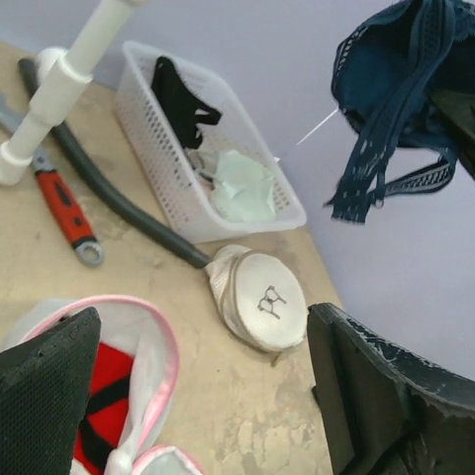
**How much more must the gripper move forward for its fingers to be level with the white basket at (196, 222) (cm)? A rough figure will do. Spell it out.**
Thirty-three centimetres

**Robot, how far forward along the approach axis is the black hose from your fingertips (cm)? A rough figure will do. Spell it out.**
Thirty-three centimetres

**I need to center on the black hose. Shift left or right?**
Left

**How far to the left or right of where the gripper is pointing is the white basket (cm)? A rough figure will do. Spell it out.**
Four centimetres to the left

